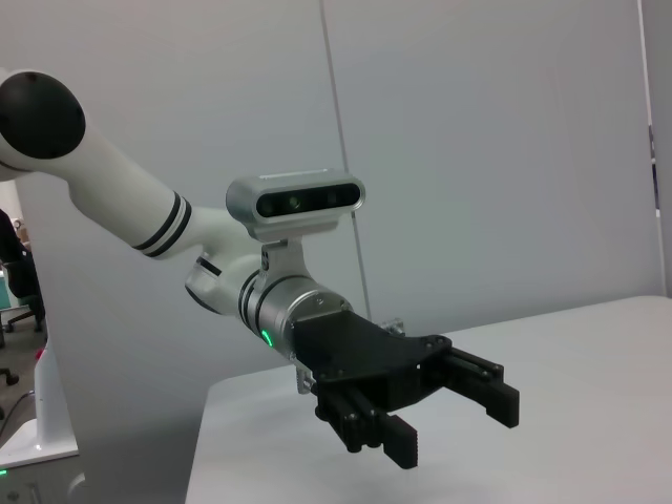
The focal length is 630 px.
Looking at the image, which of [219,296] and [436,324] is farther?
[436,324]

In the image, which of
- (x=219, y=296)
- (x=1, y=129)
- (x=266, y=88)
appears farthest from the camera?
(x=266, y=88)

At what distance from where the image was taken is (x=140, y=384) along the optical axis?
844 millimetres

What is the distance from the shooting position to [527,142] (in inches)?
33.20

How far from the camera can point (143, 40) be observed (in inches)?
30.40

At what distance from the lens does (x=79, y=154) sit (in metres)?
0.47

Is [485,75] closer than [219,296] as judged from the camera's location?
No

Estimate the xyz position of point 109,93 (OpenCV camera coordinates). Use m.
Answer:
(-0.284, -0.194, 0.780)

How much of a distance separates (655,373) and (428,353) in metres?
0.37

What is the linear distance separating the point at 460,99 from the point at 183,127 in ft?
1.16

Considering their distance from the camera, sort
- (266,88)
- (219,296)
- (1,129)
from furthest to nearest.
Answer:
(266,88) → (219,296) → (1,129)

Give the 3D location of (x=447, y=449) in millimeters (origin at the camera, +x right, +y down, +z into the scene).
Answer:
(91, 171, 556)

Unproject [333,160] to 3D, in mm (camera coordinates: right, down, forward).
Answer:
(-13, -120, 818)

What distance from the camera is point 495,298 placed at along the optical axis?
880 mm

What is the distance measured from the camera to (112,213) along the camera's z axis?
0.50m

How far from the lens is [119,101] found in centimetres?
78.2

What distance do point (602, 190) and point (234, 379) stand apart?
0.55m

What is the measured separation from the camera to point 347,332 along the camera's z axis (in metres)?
0.42

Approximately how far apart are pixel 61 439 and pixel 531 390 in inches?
47.35

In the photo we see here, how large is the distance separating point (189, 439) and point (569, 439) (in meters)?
0.52

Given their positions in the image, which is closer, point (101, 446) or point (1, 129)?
point (1, 129)

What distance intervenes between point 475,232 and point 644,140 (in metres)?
0.25

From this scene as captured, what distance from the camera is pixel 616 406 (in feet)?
1.92
